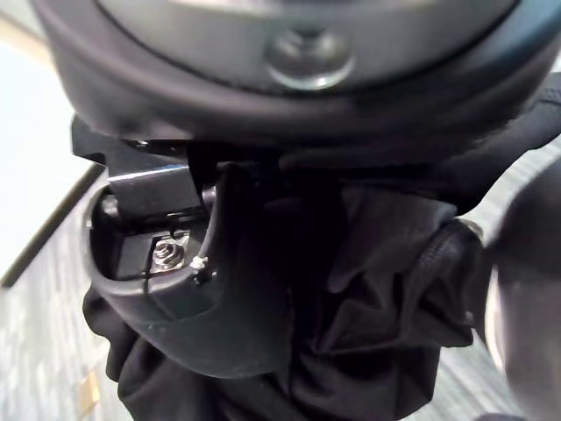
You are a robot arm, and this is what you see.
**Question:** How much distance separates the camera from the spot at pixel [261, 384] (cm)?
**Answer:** roughly 11.3 cm

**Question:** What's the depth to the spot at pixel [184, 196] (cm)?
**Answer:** roughly 6.1 cm

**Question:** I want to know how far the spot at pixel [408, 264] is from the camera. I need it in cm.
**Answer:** roughly 9.4 cm

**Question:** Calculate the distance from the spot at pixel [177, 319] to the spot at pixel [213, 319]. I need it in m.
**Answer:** roughly 0.008 m

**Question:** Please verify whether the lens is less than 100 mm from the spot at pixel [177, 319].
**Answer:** yep

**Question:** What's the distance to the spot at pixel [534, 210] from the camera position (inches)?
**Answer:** roughly 3.6 in

